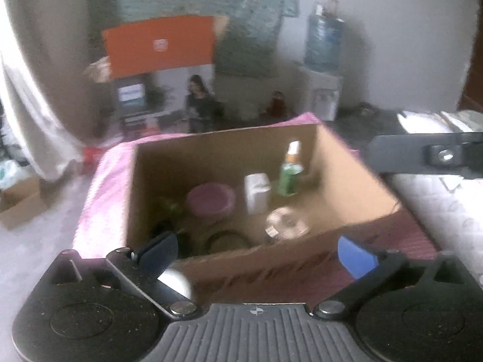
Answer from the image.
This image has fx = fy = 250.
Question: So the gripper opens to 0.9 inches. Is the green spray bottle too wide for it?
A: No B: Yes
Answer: B

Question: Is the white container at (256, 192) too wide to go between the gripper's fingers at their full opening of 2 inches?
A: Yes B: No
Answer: B

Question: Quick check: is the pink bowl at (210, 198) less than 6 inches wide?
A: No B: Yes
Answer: B

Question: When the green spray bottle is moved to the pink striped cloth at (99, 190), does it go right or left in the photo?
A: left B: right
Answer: A

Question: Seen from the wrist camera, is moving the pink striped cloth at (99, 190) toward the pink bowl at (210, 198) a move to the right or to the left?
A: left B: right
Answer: B

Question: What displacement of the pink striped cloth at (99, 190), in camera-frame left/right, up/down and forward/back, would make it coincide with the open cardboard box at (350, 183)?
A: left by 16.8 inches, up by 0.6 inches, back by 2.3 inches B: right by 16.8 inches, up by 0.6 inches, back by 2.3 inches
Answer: B

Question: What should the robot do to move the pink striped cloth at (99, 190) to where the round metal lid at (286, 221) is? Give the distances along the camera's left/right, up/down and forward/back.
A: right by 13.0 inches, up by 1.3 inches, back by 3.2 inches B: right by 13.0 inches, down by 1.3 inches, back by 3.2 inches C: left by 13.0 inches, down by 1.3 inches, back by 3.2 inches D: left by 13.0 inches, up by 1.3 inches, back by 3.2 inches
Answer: B

